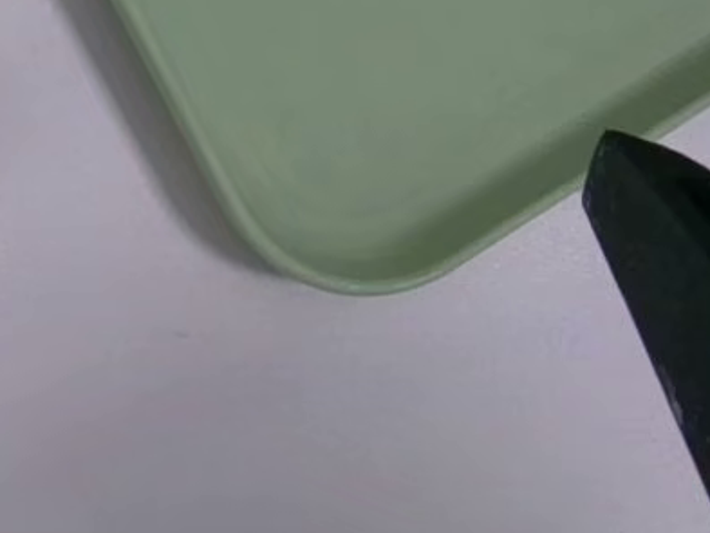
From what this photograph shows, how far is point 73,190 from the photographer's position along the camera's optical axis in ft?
0.724

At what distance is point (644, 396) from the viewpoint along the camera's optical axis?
0.283 metres

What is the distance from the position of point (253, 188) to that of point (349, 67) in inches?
1.22

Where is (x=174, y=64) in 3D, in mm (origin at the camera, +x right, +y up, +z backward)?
(-35, 39, -222)

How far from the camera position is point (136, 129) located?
224 millimetres

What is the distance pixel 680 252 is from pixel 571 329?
16.1 cm

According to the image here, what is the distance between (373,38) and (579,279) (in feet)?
0.237

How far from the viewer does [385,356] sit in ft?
0.836

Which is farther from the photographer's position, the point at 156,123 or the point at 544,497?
the point at 544,497

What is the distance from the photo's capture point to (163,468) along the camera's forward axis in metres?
0.238

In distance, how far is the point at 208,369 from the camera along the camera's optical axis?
238 millimetres

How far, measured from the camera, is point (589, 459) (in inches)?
11.03

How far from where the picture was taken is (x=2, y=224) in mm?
216

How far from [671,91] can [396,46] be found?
0.062 meters

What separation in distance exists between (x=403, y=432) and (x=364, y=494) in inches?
0.61

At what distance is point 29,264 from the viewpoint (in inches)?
8.63

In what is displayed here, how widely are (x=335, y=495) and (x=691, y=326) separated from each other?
0.153 m

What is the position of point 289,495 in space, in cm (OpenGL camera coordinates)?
(-1.5, -4.8, -25.1)

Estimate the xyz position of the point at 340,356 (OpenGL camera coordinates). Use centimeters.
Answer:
(-0.4, -1.9, -25.0)
